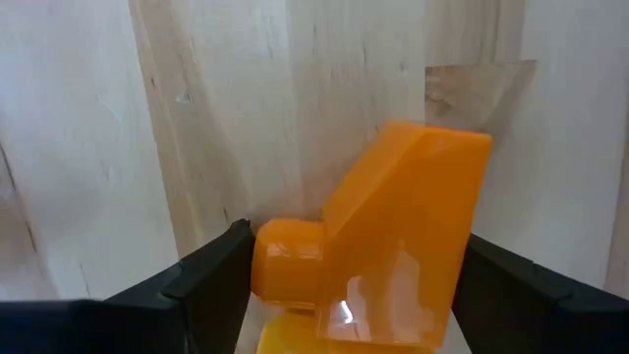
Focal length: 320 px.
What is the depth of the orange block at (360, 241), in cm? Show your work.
Actual size ≈ 5.8 cm
Opposite edges: (261, 227), (463, 257)
Size in pixels = sqrt((463 - 261)^2 + (257 - 227)^2) = 204 px
Distance from the camera = focal length * actual size / size in pixels = 320 * 5.8 / 204 = 9.1 cm
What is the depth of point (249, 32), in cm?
9.6
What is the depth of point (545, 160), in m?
0.12
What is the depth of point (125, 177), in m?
0.10
